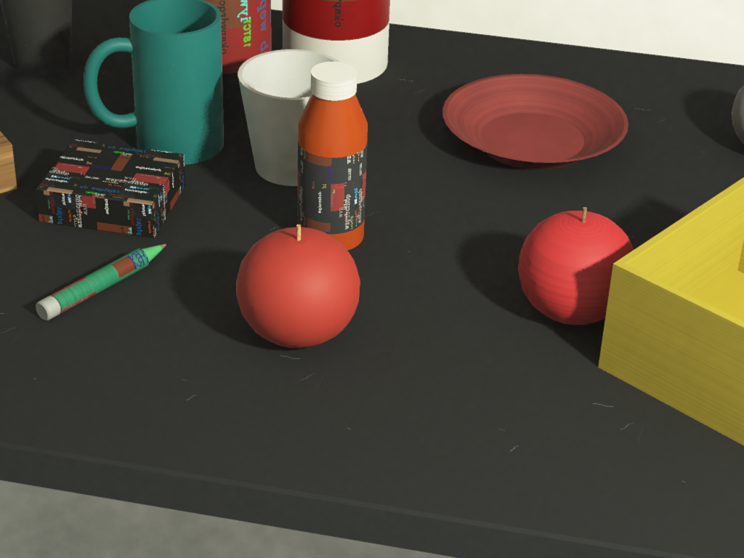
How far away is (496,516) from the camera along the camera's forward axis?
849 millimetres

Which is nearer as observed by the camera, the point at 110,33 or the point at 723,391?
the point at 723,391

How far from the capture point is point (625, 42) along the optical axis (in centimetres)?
151.6

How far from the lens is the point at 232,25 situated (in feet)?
3.83

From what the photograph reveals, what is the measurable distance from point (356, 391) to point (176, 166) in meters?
0.25

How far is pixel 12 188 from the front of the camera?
111.3cm

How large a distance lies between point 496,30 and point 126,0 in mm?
374

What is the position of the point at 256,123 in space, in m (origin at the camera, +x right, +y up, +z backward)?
(-0.082, 0.111, -1.105)

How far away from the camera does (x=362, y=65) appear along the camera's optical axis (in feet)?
4.14

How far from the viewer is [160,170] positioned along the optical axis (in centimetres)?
108.9

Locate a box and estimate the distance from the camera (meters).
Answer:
(111, 188), 1.067 meters

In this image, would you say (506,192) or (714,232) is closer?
(714,232)

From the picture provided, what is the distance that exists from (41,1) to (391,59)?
29.1 centimetres

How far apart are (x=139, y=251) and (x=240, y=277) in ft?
0.37

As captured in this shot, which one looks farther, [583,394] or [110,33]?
[110,33]

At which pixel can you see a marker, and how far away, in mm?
(96, 282), 1002 mm

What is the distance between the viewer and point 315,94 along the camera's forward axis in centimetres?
100.6

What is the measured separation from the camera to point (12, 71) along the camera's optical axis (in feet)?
4.15

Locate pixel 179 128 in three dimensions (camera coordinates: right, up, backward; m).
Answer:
(-0.141, 0.110, -1.134)
